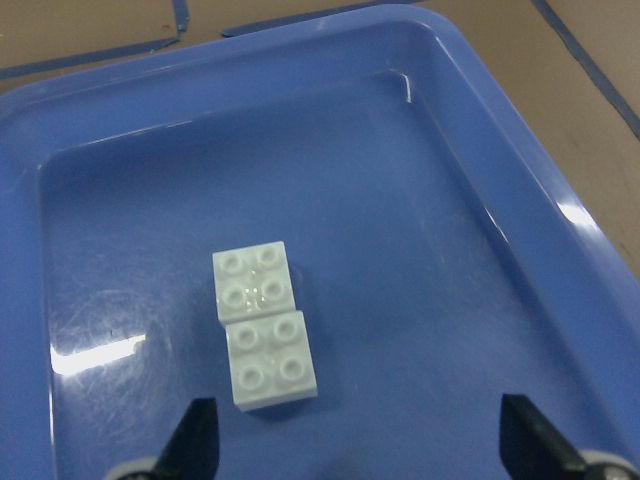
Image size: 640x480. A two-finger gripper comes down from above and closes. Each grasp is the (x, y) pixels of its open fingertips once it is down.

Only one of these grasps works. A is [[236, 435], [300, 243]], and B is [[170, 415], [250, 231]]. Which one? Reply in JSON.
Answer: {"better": "A", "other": "slips"}

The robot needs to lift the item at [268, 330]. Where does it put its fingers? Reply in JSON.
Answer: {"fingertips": [[199, 342], [327, 312]]}

